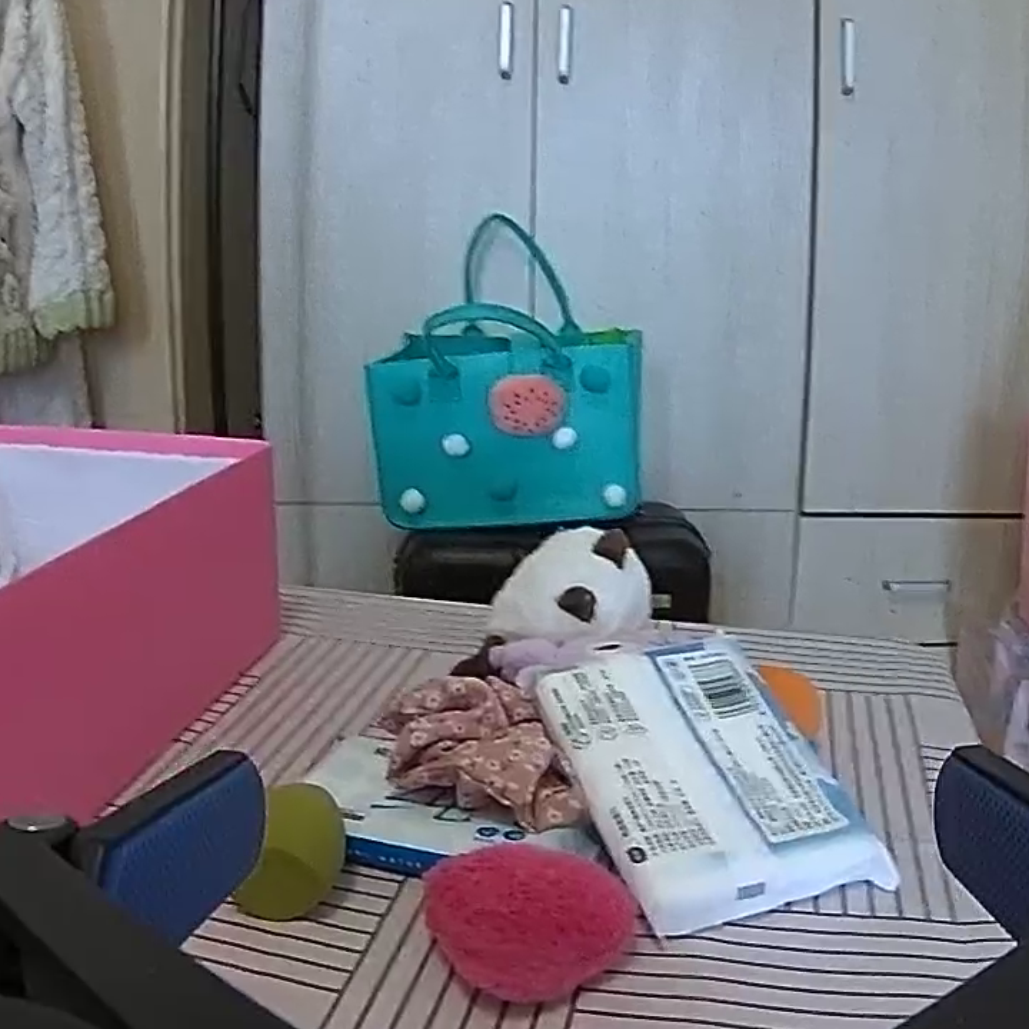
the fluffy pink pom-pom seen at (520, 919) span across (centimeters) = 6.3
